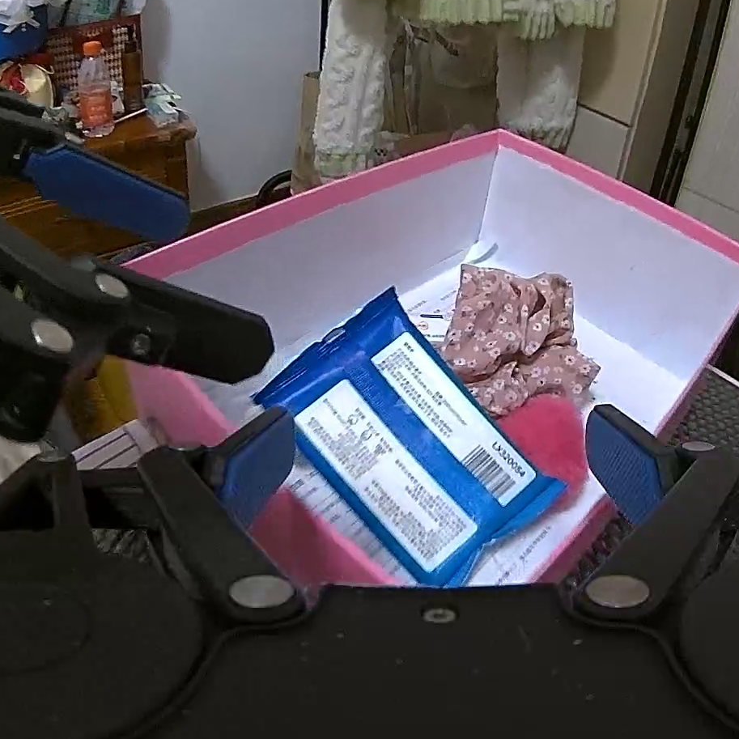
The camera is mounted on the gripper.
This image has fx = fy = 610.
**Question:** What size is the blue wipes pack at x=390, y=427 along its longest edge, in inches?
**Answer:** 4.8 inches

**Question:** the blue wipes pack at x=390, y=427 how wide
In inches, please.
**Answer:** 2.9 inches

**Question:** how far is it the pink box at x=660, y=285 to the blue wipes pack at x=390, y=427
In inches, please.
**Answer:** 8.1 inches

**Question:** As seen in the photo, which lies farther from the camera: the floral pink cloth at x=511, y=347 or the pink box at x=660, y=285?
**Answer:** the pink box

